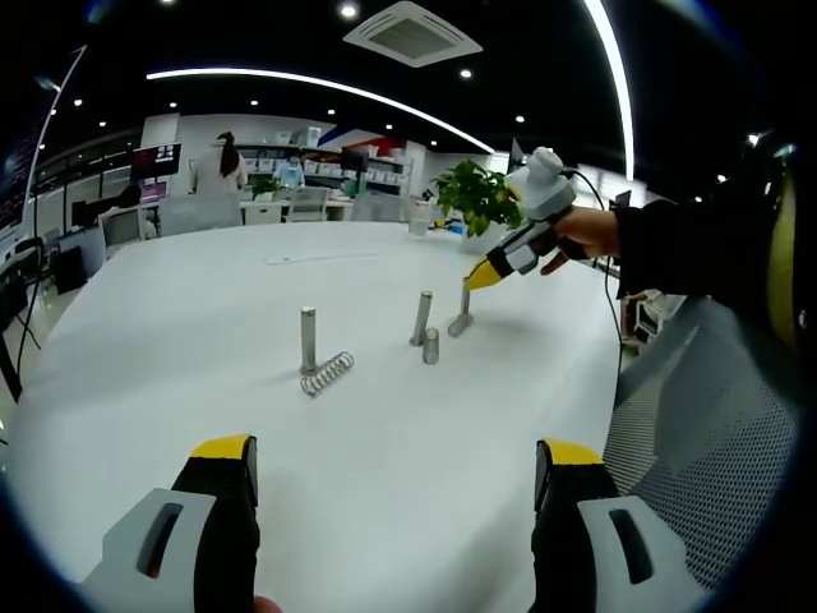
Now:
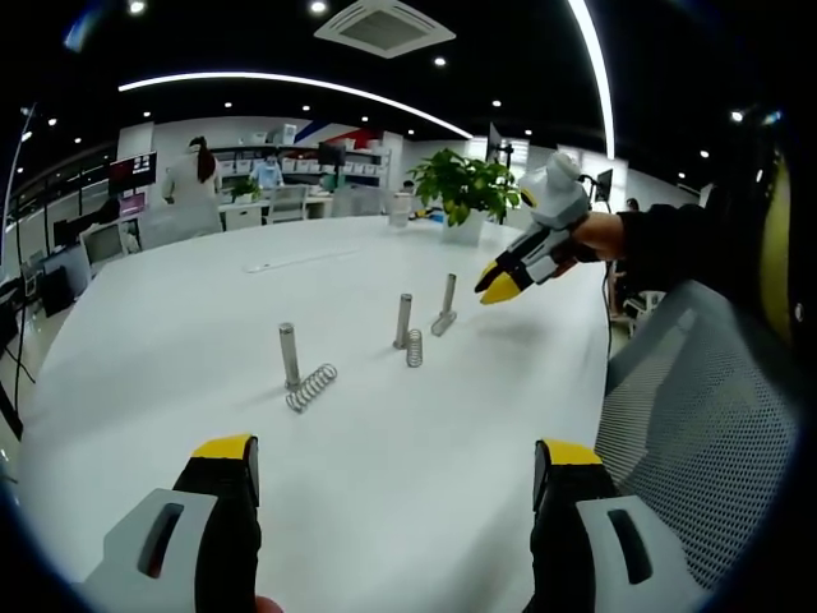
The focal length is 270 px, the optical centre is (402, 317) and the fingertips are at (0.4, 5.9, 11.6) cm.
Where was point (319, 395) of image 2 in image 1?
[334, 381]
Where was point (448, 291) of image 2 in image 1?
[465, 295]
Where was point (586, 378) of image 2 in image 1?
[596, 385]
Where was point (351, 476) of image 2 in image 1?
[362, 463]
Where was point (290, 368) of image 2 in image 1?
[307, 353]
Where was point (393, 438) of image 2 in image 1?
[406, 429]
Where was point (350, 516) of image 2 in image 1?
[358, 504]
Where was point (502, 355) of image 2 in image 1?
[515, 358]
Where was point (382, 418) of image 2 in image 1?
[396, 408]
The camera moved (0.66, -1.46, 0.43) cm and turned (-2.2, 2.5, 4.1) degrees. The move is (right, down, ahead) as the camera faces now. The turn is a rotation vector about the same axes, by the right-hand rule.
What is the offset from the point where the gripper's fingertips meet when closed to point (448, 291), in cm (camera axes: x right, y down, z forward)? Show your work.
In image 1: (465, 295)
Lens distortion: too large to triangulate
Estimated depth ≈ 34.9 cm
Right of the camera ≈ 6.1 cm
Down from the camera ≈ -3.4 cm
Offset = (right, down, depth) - fingertips = (6.1, -3.4, 34.9) - (0.4, 5.9, 11.6) = (5.7, -9.3, 23.3) cm
Between the fingers? no
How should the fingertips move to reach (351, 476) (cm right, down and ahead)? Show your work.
In image 1: (362, 463)
Lens distortion: too large to triangulate
Estimated depth ≈ 14.6 cm
Right of the camera ≈ -3.2 cm
Down from the camera ≈ 10.0 cm
Offset = (right, down, depth) - fingertips = (-3.2, 10.0, 14.6) - (0.4, 5.9, 11.6) = (-3.6, 4.1, 3.0) cm
Between the fingers? no
